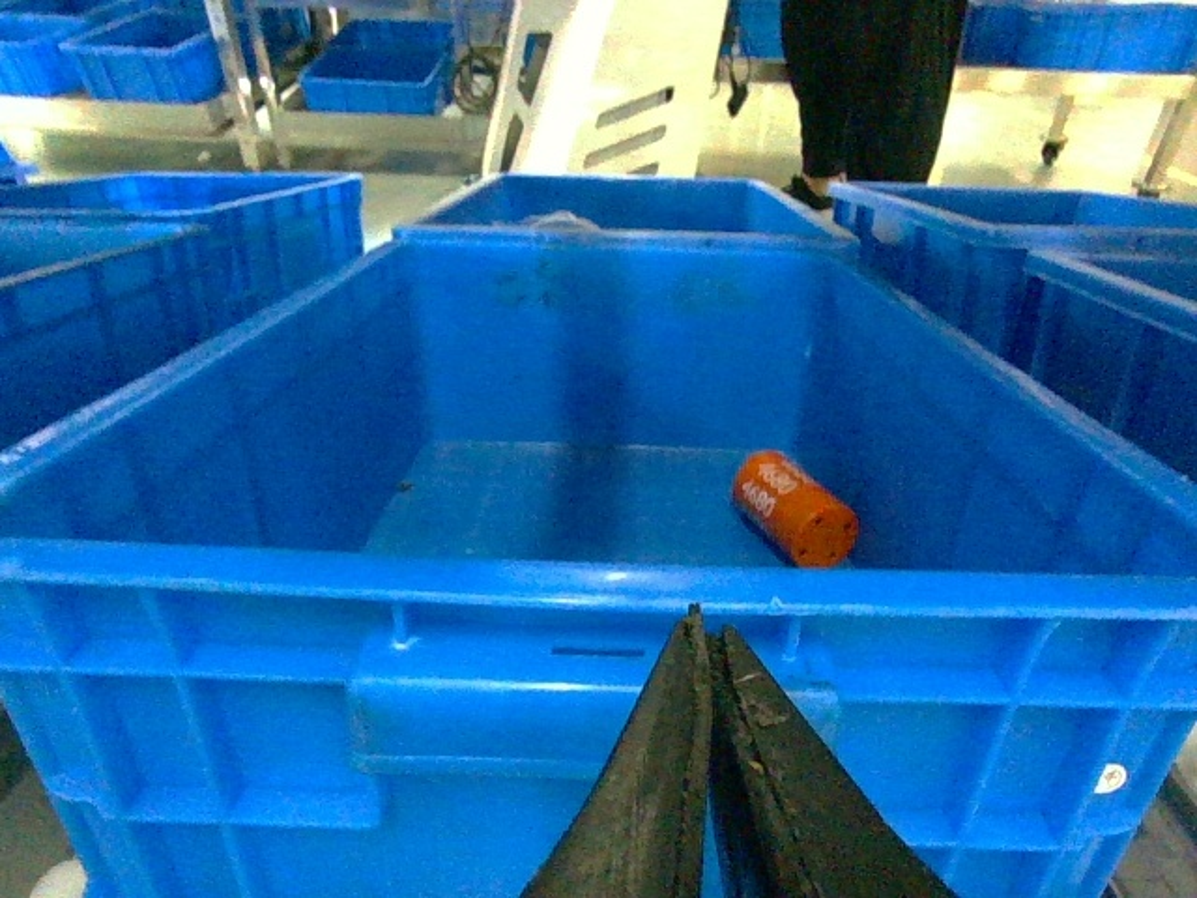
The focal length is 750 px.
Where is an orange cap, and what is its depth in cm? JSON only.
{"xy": [793, 509], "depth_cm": 43.9}
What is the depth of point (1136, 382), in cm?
43.9
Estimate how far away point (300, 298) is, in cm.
37.3
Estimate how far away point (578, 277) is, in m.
0.538
